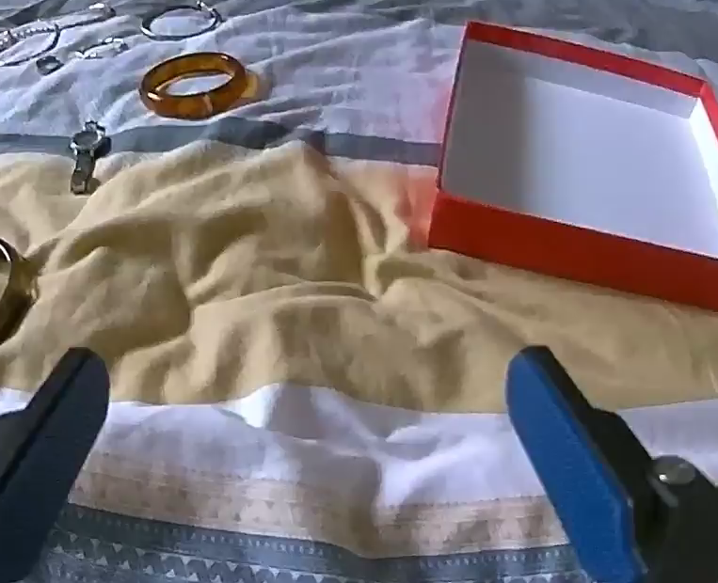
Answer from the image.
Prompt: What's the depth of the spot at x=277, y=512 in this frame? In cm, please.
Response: 18.6 centimetres

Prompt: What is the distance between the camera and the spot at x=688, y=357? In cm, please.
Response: 26.2 centimetres

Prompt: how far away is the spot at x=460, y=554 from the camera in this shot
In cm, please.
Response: 19.6 centimetres

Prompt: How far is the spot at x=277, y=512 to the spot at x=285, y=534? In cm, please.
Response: 0.9 centimetres

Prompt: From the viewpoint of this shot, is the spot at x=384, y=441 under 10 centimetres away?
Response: no

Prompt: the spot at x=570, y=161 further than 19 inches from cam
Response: no

